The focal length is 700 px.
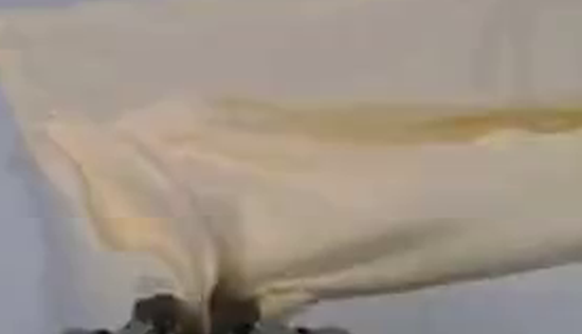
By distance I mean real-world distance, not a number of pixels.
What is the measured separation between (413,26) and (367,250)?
0.760 ft

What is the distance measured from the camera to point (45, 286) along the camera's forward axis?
9.17 inches

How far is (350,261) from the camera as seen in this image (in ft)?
0.855

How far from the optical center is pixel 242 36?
426 millimetres

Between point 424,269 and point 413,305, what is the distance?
0.020 meters

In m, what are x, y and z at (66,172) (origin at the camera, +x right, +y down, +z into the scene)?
(-0.096, 0.002, 0.287)

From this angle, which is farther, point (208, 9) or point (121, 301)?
point (208, 9)

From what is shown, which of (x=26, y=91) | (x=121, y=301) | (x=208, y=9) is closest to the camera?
(x=121, y=301)

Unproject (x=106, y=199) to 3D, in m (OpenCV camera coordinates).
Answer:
(-0.074, 0.013, 0.271)

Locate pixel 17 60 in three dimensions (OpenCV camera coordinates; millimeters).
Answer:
(-154, -60, 372)

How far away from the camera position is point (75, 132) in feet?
1.011

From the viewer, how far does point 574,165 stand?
33.3cm

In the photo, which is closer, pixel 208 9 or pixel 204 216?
pixel 204 216

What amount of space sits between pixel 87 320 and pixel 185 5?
0.920ft

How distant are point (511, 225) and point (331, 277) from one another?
78mm

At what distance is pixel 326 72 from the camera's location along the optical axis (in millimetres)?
393

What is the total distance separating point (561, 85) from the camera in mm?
399

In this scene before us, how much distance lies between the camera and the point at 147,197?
0.892 ft

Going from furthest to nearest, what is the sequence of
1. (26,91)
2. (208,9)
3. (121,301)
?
(208,9) > (26,91) > (121,301)

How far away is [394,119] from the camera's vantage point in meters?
0.348

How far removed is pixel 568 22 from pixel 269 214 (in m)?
0.296

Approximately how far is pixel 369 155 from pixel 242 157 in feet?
0.186
